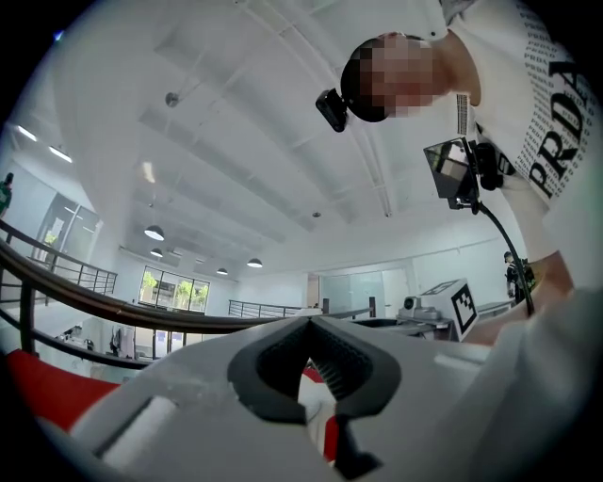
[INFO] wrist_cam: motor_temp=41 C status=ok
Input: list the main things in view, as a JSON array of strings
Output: ["person", "gripper jaws", "railing", "pendant lamps", "ceiling", "windows", "black-and-white square marker"]
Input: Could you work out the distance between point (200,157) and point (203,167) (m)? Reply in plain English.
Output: The distance separating point (200,157) and point (203,167) is roughly 0.44 m.
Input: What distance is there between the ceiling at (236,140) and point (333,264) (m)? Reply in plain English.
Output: distance from the ceiling at (236,140) to point (333,264) is roughly 4.26 m
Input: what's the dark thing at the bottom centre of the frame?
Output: Black gripper jaws
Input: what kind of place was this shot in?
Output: A bright indoor space with a high white ceiling, hanging lamps and railings.
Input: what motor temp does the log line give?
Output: 41 C
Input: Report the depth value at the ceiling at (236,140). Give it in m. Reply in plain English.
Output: From where the picture was taken, the ceiling at (236,140) is about 2.32 m away.
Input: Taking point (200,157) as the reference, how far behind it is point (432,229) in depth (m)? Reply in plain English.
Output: Point (432,229) is farther from the camera than point (200,157) by 0.72 m.
